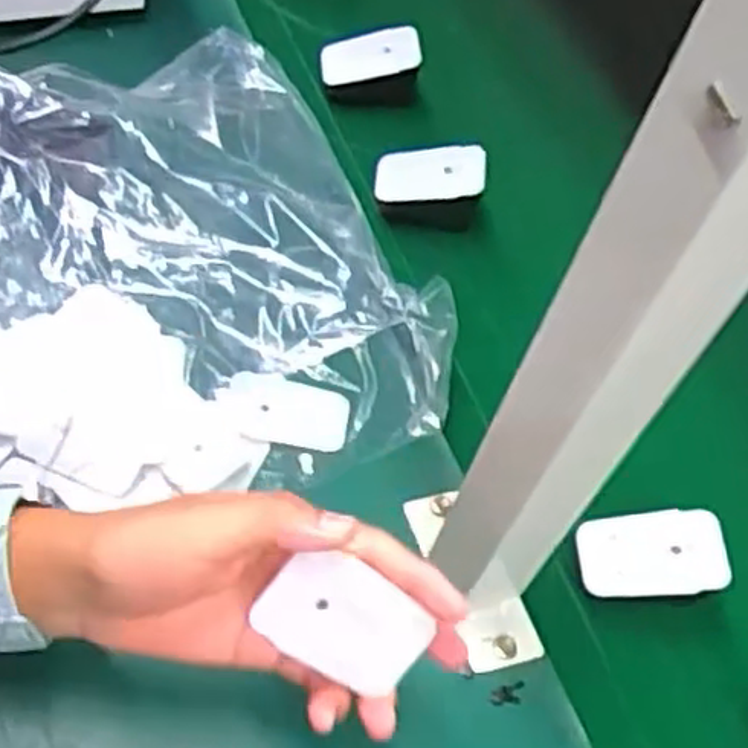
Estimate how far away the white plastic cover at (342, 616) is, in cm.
37.5
